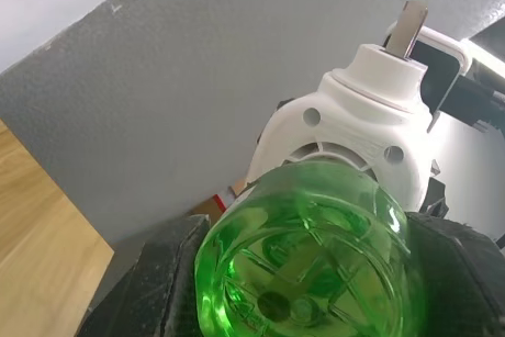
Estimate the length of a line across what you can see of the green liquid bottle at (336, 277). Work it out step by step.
Real span ≈ 4.1 cm
Endpoints: (198, 306), (416, 262)
Span in the image = √((416 - 198)² + (306 - 262)²) = 222 px
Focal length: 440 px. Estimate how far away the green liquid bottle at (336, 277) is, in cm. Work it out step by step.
Distance from the camera = focal length × real span / span in the image = 440 × 4.1 / 222 = 8.1 cm
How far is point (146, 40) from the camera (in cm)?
68.4
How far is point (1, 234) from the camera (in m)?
0.41
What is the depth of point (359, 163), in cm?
12.5
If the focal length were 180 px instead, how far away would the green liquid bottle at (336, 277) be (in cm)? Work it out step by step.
Distance from the camera = focal length × real span / span in the image = 180 × 4.1 / 222 = 3.3 cm
